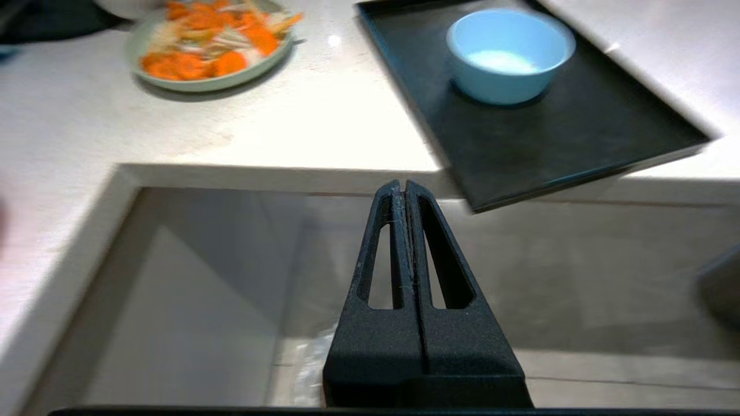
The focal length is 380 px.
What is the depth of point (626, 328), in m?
1.07
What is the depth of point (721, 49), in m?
0.47
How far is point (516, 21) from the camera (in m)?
0.41
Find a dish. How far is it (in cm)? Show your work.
Location: (201, 47)
Opposite edges: (126, 47), (290, 43)
Apparent size = sqrt((290 - 126)^2 + (47 - 43)^2) = 164 px
Actual size ≈ 18.9 cm
Distance from the camera = focal length * actual size / apparent size = 380 * 18.9 / 164 = 43.8 cm
